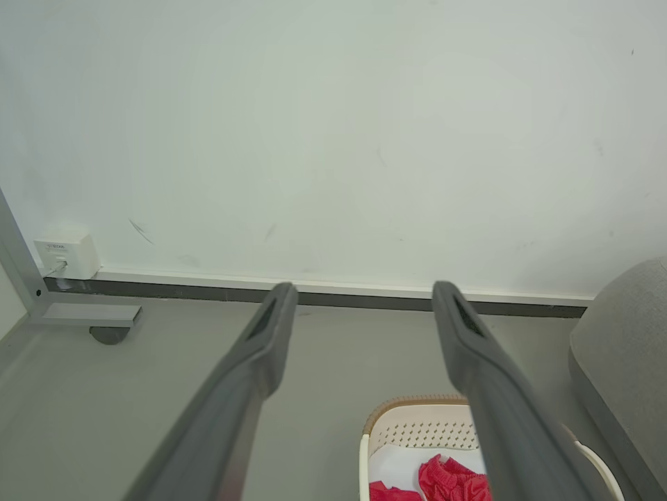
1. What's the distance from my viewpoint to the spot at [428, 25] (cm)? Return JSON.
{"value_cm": 53.6}
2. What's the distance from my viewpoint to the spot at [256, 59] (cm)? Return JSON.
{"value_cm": 56.7}
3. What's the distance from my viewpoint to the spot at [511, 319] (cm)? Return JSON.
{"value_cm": 83.8}
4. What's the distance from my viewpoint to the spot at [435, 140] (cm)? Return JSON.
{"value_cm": 62.9}
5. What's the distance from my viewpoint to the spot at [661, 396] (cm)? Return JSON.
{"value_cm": 42.2}
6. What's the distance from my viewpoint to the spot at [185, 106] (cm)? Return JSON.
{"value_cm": 60.7}
